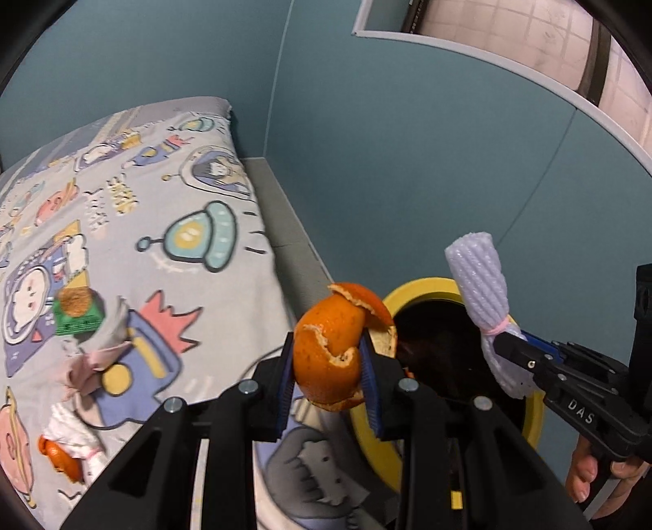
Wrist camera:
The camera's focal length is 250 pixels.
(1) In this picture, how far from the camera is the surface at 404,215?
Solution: 0.561 m
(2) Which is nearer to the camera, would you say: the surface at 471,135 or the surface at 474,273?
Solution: The surface at 474,273
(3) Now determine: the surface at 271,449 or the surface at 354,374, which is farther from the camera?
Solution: The surface at 271,449
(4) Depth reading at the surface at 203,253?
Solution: 0.323 m
